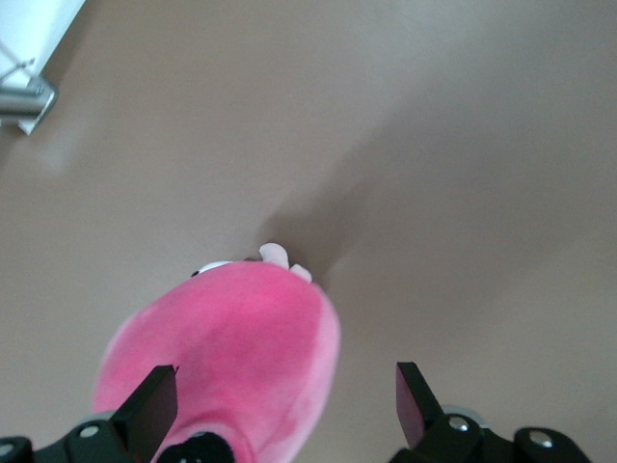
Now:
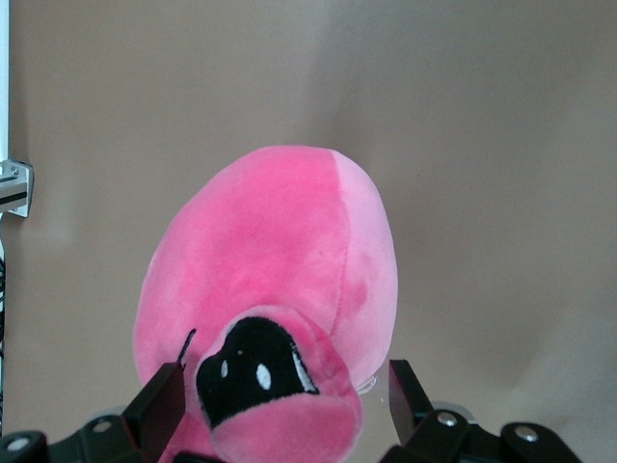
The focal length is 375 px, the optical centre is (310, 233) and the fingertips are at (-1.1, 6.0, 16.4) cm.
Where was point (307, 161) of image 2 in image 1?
[299, 304]
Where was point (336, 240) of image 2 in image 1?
[294, 386]
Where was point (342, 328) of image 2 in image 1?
[269, 449]
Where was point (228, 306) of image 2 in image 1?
[199, 402]
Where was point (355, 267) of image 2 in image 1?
[296, 409]
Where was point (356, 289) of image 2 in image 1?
[289, 425]
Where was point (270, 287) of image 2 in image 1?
[233, 403]
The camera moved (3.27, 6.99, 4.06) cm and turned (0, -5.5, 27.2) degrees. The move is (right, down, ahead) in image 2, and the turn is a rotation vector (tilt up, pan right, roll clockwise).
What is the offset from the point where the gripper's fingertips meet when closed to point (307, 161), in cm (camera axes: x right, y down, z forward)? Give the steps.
Same point in image 1: (299, 304)
Lens distortion: small
Corrected for the turn = (299, 304) rotated by (0, 5.5, -27.2) degrees = (368, 293)
Shift in y = 293 − 161 = 132 px
Pixels from centre = 293 − 233 = 60 px
Depth = (focal length × move down − pixels from centre × move ahead) / shift = (375 × 6.99 − 60 × 4.06) / 132 = (2621.25 − 243.6) / 132 = 2377.65 / 132 = 18.0 cm
Right of the camera = (x − centre x) × depth / focal length = (307 − 310) × 18.0 / 375 = -0.1 cm
Down from the camera = (y − centre y) × depth / focal length = (161 − 233) × 18.0 / 375 = -3.5 cm
Offset = (right, down, depth) − fingertips = (-0.1, -3.5, 18.0) − (-1.1, 6.0, 16.4) = (1.0, -9.5, 1.6) cm
Is that point where the fingertips would close? no
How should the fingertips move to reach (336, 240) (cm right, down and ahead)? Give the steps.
Same point in image 1: (294, 386)
Lens distortion: small
Corrected for the turn = (294, 386) rotated by (0, 5.5, -27.2) degrees = (401, 369)
Shift in y = 369 − 240 = 129 px
Pixels from centre = 369 − 233 = 136 px
Depth = (focal length × move down − pixels from centre × move ahead) / shift = (375 × 6.99 − 136 × 4.06) / 129 = (2621.25 − 552.16) / 129 = 2069.09 / 129 = 16.0 cm
Right of the camera = (x − centre x) × depth / focal length = (336 − 310) × 16.0 / 375 = 1.1 cm
Down from the camera = (y − centre y) × depth / focal length = (240 − 233) × 16.0 / 375 = 0.3 cm
Offset = (right, down, depth) − fingertips = (1.1, 0.3, 16.0) − (-1.1, 6.0, 16.4) = (2.2, -5.7, -0.4) cm
Is that point where the fingertips would close? no
